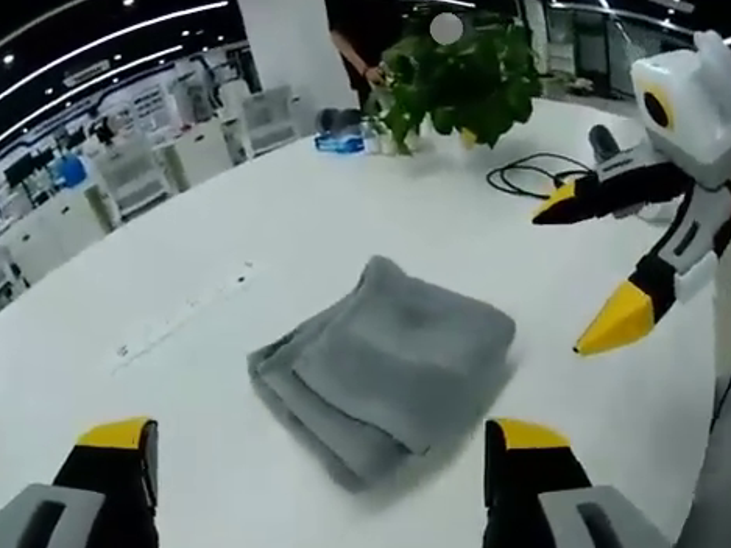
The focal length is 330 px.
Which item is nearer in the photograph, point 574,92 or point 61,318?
point 61,318

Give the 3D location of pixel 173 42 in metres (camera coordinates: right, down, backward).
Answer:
(-3.253, -4.121, -4.007)

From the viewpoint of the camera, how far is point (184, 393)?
11.60 inches

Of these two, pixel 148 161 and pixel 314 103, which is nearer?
pixel 148 161

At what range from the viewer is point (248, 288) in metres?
0.429

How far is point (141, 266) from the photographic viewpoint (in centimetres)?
53.3

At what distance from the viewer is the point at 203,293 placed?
43.4 cm

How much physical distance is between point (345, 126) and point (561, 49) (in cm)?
597.7

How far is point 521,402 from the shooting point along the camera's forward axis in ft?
0.810

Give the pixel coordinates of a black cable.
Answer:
(541, 176)

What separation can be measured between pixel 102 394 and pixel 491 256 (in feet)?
1.749

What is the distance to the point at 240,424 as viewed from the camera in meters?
0.264

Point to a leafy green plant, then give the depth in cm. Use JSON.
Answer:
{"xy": [463, 75], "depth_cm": 52.2}

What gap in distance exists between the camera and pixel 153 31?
3648 mm

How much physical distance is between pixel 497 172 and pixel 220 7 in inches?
238.44

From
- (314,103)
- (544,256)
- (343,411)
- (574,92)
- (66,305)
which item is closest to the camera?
(343,411)

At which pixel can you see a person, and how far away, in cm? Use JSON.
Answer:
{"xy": [362, 13], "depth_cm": 133.3}

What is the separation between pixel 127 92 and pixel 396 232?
20.250 feet

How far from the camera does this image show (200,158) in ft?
7.502

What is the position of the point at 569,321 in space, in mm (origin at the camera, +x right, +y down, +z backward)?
(222, 50, -305)
